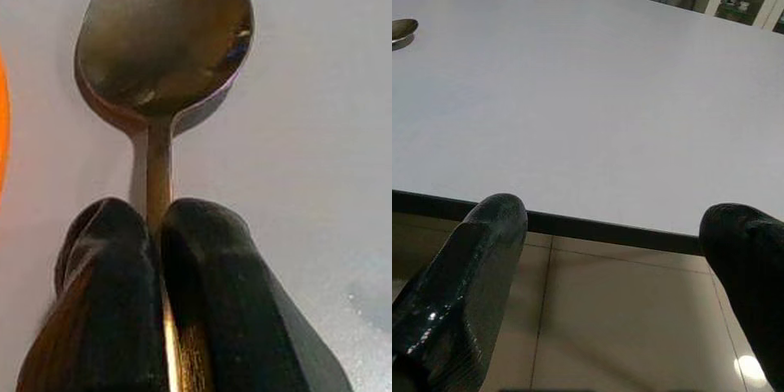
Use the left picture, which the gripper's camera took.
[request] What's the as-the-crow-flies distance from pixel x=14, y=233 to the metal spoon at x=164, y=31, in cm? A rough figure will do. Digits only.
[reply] 5
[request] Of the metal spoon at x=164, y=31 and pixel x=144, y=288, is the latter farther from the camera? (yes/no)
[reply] no
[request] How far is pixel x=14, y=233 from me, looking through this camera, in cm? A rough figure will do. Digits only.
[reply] 12
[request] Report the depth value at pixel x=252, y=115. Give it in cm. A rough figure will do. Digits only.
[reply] 13
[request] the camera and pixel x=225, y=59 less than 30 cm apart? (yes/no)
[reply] yes
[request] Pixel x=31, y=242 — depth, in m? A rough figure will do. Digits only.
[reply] 0.12
